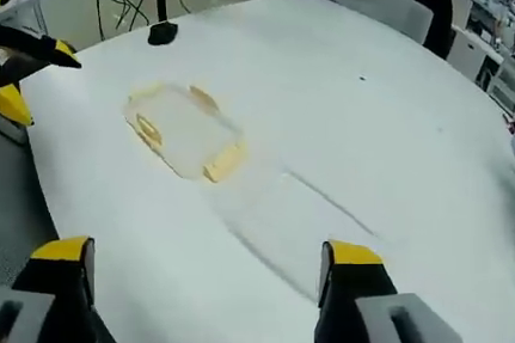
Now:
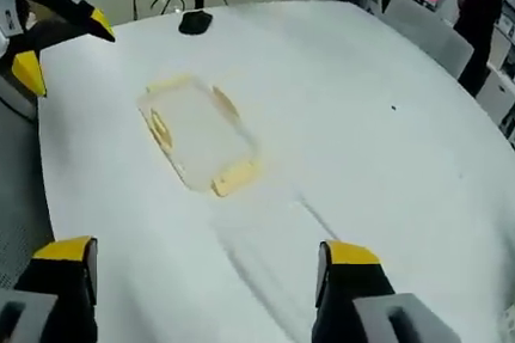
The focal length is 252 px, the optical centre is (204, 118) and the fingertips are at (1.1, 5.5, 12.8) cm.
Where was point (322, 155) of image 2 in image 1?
[302, 131]
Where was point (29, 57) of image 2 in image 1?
[10, 90]
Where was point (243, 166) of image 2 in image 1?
[230, 151]
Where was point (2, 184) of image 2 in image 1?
[4, 204]
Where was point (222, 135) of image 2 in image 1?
[206, 127]
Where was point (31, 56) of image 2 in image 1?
[12, 89]
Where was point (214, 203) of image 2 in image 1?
[209, 188]
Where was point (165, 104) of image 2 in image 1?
[148, 109]
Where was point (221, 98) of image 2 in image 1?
[199, 95]
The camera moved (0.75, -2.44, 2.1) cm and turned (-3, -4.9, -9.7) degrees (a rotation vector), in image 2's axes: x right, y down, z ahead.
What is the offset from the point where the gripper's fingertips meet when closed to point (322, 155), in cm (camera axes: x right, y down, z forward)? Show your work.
Match in image 1: (302, 131)
Lens distortion: too large to triangulate
Depth by eye ≈ 31.4 cm
Right of the camera ≈ 16.0 cm
Down from the camera ≈ 5.2 cm
From the fingertips = (right, down, depth) - fingertips = (16.0, 5.2, 31.4) - (1.1, 5.5, 12.8) = (14.9, -0.3, 18.6) cm
Between the fingers? no
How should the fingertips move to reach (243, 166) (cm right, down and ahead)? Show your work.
Match in image 1: (230, 151)
Lens distortion: small
Without the rotation = (230, 151) rotated by (3, 4.9, 9.7) degrees = (247, 144)
Parallax in y = 144 - 166 = -22 px
Pixels from centre = 144 - 118 = 26 px
Depth = (focal length * move down - pixels from centre * move ahead) / parallax = (252 * (-2.44) - 26 * 2.1) / (-22) = (-614.88 - 54.6) / (-22) = -669.48 / (-22) = 30.4 cm
Right of the camera ≈ 4.8 cm
Down from the camera ≈ 6.1 cm
From the fingertips = (right, down, depth) - fingertips = (4.8, 6.1, 30.4) - (1.1, 5.5, 12.8) = (3.7, 0.6, 17.6) cm
Between the fingers? no
